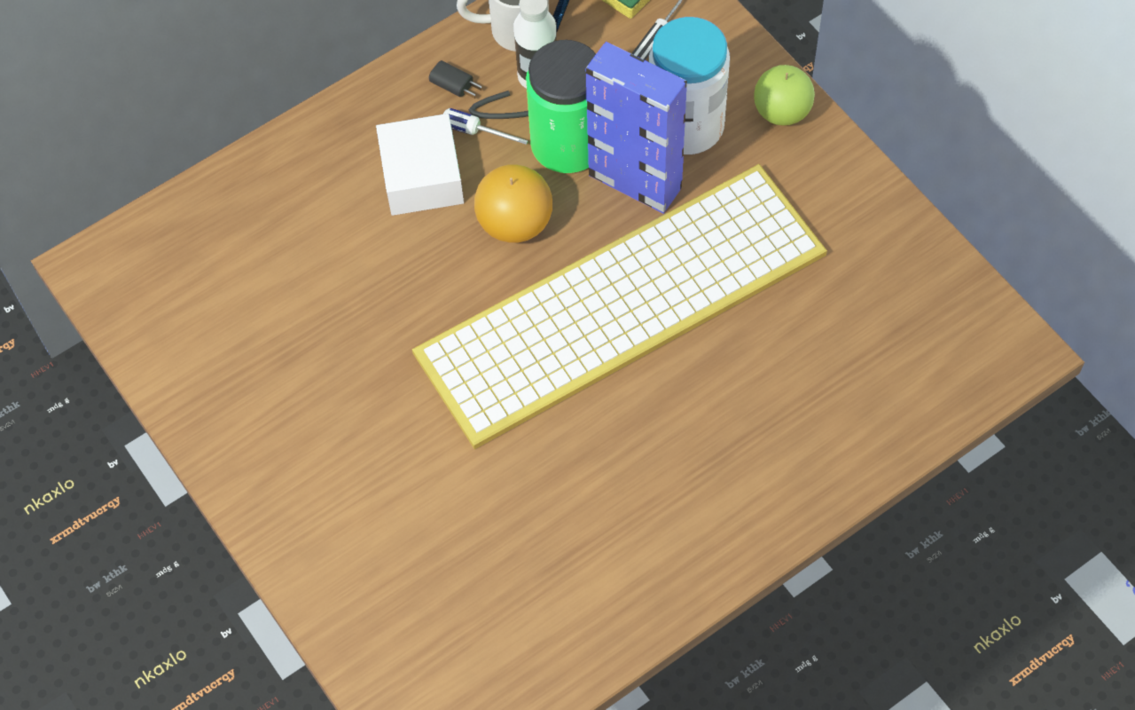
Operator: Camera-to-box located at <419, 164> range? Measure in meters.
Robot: 2.10
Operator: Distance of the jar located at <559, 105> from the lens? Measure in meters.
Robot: 2.03
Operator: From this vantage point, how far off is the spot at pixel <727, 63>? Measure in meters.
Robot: 2.05
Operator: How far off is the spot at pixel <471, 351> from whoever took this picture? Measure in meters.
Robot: 2.03
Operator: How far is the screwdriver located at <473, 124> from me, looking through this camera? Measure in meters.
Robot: 2.16
